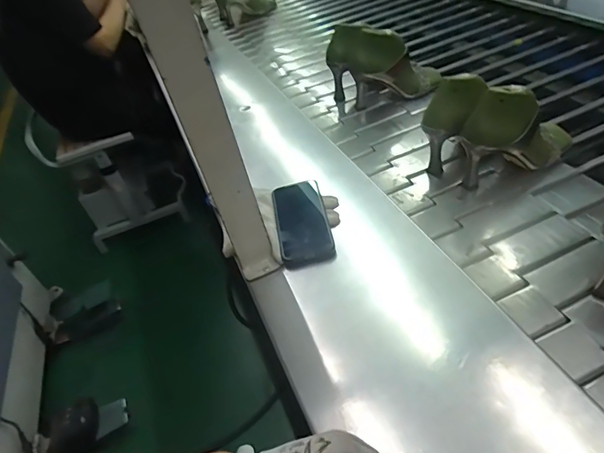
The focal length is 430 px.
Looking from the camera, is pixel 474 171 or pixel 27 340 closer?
pixel 474 171

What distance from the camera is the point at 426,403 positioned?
1.394 feet

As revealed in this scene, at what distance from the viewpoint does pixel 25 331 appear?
1531 mm

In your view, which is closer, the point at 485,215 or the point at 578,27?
the point at 485,215

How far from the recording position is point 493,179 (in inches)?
28.96

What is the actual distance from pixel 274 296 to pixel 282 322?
1.87 inches

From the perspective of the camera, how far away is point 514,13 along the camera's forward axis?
4.076 feet

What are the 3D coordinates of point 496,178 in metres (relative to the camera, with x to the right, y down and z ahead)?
(0.333, -0.083, 0.739)

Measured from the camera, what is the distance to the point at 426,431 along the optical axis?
0.405 meters

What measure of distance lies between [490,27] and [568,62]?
299 mm

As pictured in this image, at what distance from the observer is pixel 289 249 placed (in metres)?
0.607

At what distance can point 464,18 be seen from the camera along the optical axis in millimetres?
1290

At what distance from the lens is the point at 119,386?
1.592 m

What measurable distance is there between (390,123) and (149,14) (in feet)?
1.866

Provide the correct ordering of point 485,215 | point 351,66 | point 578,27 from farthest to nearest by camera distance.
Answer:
point 578,27 → point 351,66 → point 485,215

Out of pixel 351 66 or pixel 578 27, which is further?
pixel 578 27

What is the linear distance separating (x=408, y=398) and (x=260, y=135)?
0.607m

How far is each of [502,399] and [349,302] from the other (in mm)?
197

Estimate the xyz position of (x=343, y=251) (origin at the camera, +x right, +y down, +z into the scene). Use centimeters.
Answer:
(5.7, 3.4, 59.8)

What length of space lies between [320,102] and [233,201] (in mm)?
572

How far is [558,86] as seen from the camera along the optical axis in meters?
0.900

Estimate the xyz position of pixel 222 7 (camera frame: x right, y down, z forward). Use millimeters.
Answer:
(-303, -835, 1649)

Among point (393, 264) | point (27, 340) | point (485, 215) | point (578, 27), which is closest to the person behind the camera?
point (393, 264)
